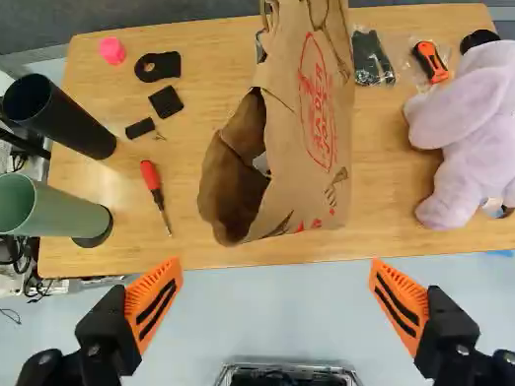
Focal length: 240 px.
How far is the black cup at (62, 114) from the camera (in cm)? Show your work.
Real size ~ 7.7 cm
Opposite edges: (51, 138), (71, 99)
Apparent size = sqrt((71 - 51)**2 + (138 - 99)**2) = 44 px
Distance = focal length * real size / apparent size = 240 * 7.7 / 44 = 42.0 cm
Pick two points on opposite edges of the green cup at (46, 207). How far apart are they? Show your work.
Real size ~ 8.0 cm
Opposite edges: (43, 236), (49, 186)
Apparent size = sqrt((49 - 43)**2 + (236 - 186)**2) = 50 px
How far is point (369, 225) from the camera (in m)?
0.469
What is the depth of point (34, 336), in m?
1.133
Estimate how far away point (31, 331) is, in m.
1.138
